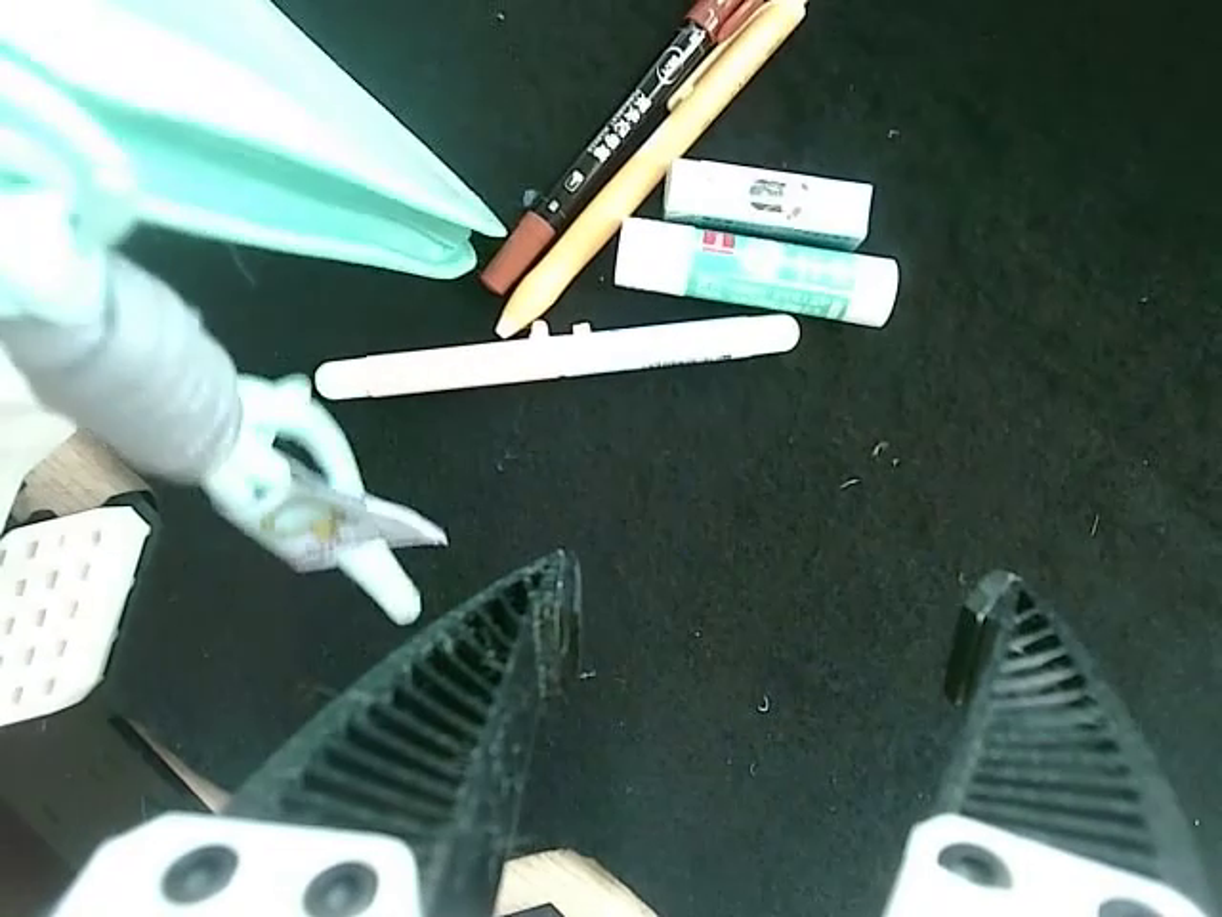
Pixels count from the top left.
**Where in the image do you see a marker, and how far from the camera (in centimeters)? Return JSON.**
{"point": [611, 134], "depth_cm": 28}

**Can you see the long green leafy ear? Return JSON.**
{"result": false}

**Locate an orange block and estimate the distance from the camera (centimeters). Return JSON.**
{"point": null, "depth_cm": null}

**Give the true size of the eraser along its longest axis. Answer in centimeters. A rough figure will do. Return JSON.**
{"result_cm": 7}

